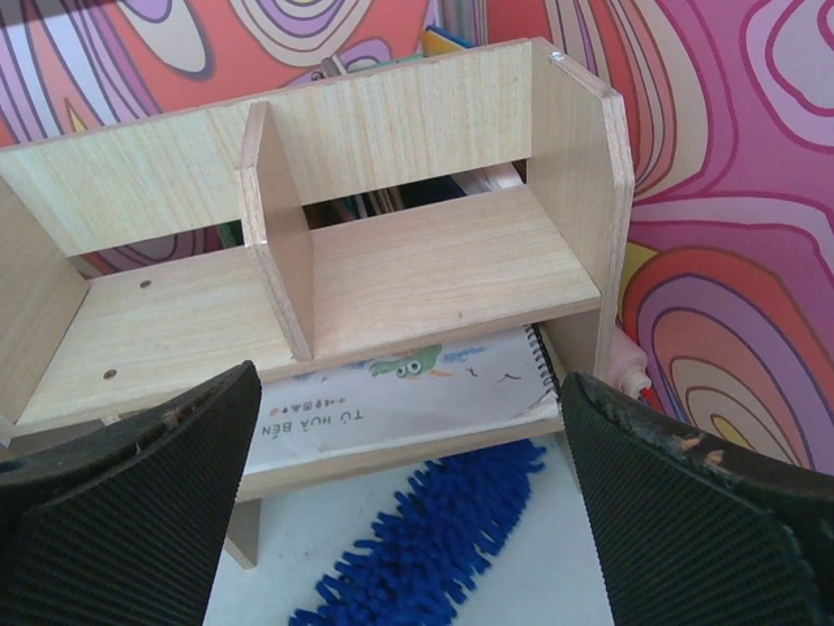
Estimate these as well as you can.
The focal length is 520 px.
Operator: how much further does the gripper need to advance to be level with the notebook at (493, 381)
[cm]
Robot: Something like 14.6cm.
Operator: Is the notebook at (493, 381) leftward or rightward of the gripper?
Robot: Right, judging by the image.
